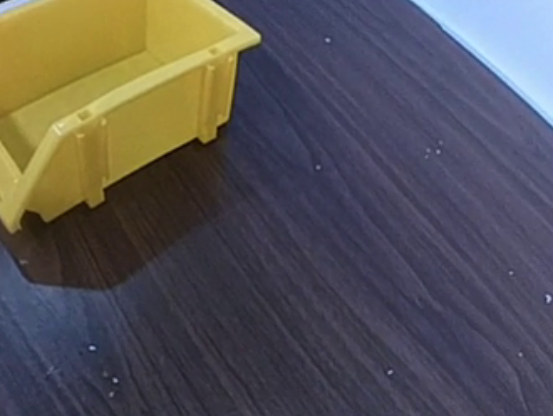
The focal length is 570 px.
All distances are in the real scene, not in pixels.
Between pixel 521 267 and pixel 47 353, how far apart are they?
0.31 metres

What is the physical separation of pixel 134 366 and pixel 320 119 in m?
0.23

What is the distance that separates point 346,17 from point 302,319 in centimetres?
31.8

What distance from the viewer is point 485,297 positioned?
34.6cm

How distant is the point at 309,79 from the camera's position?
445mm

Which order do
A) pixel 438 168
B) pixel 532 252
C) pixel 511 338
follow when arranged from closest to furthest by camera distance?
1. pixel 511 338
2. pixel 532 252
3. pixel 438 168

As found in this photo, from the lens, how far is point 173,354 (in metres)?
0.29

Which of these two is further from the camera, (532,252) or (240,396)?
(532,252)

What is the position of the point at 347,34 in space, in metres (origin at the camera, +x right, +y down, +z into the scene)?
(0.064, -0.157, 0.496)

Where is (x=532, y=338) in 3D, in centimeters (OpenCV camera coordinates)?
(16.4, 8.0, 33.3)

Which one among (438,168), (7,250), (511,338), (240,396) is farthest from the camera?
(438,168)

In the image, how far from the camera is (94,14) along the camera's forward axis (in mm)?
362

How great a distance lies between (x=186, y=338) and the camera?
0.29m

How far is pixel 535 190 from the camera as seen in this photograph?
417 mm

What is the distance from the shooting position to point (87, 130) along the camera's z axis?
27.9cm

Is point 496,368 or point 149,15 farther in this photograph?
point 149,15

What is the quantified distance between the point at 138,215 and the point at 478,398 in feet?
0.75

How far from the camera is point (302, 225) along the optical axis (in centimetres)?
35.5

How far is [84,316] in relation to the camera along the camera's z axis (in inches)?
11.48

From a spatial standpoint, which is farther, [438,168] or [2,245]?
[438,168]

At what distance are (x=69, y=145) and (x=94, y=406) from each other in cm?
13.3

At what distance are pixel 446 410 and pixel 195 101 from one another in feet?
0.77

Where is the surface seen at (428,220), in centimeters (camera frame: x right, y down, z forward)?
(10.3, 0.8, 37.7)
